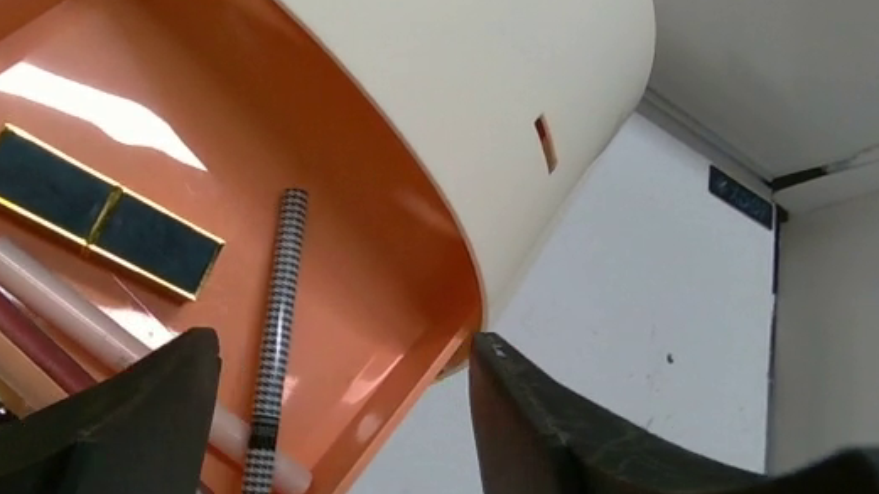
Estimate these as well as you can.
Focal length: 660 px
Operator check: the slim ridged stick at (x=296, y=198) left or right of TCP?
Left.
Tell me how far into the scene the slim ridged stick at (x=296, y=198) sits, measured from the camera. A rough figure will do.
10 inches.
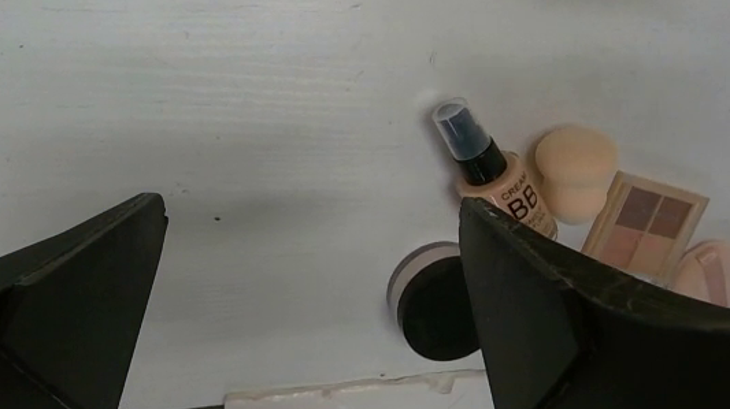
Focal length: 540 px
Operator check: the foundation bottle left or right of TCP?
Right.
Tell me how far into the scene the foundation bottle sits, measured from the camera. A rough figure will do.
11 inches.
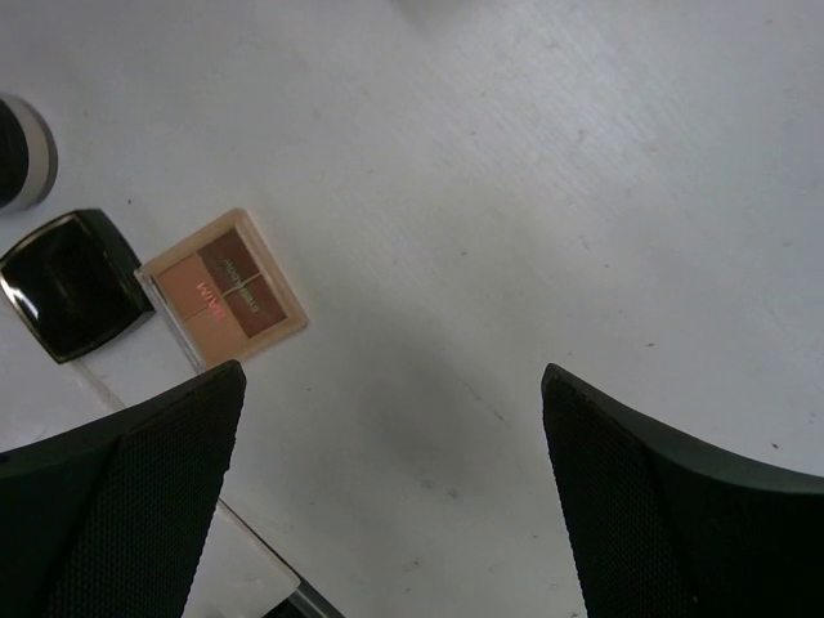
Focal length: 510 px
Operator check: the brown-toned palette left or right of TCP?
Left.
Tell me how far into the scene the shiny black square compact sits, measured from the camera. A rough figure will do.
10 inches.
